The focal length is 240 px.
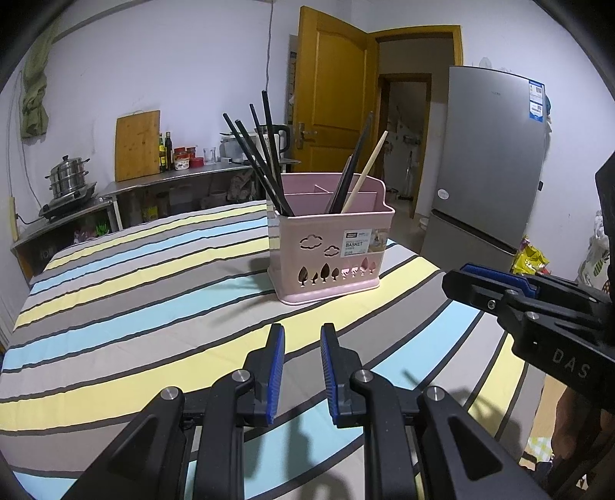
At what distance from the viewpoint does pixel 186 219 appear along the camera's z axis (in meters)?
0.516

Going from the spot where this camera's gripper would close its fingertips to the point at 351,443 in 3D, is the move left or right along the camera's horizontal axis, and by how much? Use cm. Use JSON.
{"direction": "right", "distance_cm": 3.6}

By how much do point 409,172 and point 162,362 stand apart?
4.242m

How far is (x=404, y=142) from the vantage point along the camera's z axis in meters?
3.351

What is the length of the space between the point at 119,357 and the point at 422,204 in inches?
128.80

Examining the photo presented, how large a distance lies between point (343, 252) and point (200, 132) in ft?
5.194

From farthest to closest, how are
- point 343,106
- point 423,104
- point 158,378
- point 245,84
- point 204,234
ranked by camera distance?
point 423,104 > point 343,106 > point 245,84 > point 204,234 > point 158,378

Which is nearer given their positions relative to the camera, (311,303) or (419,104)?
(311,303)

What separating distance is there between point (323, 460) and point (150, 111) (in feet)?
5.715

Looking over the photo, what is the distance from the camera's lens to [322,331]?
0.115 m

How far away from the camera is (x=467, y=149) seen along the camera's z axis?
2.495 ft

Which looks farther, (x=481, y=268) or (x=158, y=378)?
(x=158, y=378)

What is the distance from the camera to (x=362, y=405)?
0.068m

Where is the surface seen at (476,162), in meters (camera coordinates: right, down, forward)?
(0.748, -0.460, 0.750)

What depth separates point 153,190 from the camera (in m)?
1.222

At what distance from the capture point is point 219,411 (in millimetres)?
60

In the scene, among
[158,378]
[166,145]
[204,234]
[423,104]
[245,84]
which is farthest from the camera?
[423,104]

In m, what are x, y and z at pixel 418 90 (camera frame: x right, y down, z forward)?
(1.565, -2.440, 2.255)

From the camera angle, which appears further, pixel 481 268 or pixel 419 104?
pixel 419 104

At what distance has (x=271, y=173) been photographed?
214 millimetres

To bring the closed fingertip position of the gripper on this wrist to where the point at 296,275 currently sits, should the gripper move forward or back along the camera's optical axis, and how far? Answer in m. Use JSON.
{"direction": "forward", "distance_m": 0.141}

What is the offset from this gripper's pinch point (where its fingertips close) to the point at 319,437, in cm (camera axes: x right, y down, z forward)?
(1.2, 9.5, 1.7)

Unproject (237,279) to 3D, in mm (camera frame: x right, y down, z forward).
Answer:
(-93, 16, 320)

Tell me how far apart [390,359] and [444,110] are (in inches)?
120.26

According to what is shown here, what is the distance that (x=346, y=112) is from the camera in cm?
151.0

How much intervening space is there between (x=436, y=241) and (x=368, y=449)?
121.4cm

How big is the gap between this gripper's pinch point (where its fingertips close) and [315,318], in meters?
0.136
